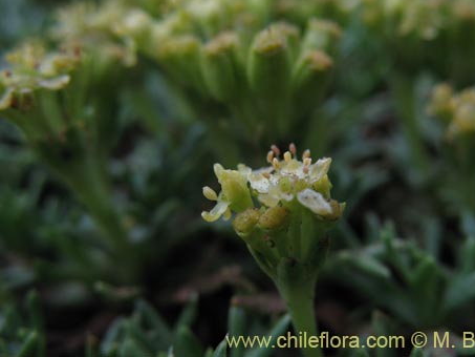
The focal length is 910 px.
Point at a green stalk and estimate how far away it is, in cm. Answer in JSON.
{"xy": [410, 123], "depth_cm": 8.6}
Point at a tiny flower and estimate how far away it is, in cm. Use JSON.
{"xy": [275, 196], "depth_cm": 5.8}
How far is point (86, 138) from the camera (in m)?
0.07
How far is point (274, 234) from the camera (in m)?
0.06
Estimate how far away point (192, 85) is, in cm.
7.7
